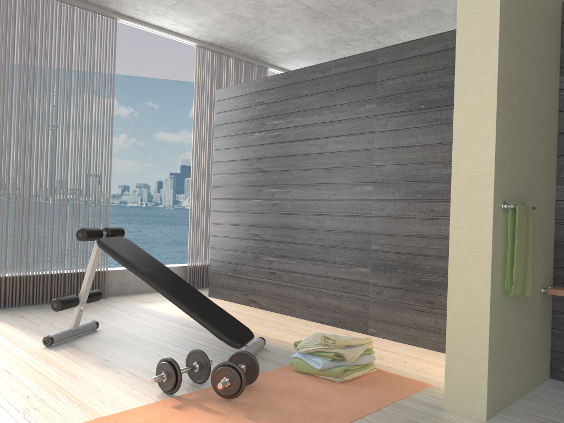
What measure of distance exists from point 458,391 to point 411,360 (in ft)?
2.62

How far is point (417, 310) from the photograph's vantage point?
3.37m

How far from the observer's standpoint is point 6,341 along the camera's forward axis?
3142mm

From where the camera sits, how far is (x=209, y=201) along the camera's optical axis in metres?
5.59

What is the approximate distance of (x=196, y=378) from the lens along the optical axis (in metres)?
2.50

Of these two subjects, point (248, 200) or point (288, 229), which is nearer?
point (288, 229)

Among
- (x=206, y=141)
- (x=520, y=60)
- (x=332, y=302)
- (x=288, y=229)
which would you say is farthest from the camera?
(x=206, y=141)

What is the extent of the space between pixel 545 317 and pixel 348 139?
186 centimetres

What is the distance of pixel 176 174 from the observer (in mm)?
33541

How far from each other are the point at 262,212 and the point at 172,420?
2629mm

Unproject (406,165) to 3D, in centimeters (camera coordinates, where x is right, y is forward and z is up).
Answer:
(88, 346, 33)

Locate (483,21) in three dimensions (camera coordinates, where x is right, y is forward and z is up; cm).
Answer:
(91, 221, 86)

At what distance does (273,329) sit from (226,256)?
1.32 metres

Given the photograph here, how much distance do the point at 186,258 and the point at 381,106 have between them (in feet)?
103

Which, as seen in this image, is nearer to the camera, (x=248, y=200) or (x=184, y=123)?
(x=248, y=200)

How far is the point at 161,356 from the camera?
9.61 feet

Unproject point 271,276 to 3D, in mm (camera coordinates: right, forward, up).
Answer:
(-97, 4398, -588)

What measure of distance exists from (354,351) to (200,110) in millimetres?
3707

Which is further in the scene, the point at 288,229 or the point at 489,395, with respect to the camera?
the point at 288,229

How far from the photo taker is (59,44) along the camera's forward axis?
440 cm

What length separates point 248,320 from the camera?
4.01 m

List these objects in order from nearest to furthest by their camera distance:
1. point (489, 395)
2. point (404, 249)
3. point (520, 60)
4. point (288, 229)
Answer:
point (489, 395) < point (520, 60) < point (404, 249) < point (288, 229)

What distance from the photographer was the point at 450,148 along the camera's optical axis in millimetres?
3234
